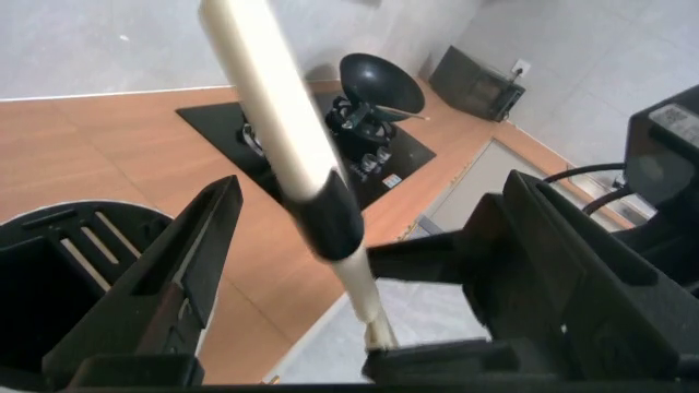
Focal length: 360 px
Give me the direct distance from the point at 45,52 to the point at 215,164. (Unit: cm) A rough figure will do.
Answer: 31 cm
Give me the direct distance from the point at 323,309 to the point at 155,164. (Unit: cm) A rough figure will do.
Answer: 37 cm
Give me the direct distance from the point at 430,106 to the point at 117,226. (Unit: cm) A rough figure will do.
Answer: 154 cm
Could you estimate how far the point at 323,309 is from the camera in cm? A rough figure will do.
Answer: 54 cm
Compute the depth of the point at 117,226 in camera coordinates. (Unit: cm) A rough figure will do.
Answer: 25 cm
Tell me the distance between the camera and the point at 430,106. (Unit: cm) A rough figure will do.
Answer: 162 cm
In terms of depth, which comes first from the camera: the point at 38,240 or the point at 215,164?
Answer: the point at 38,240
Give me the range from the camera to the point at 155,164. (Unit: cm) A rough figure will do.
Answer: 60 cm
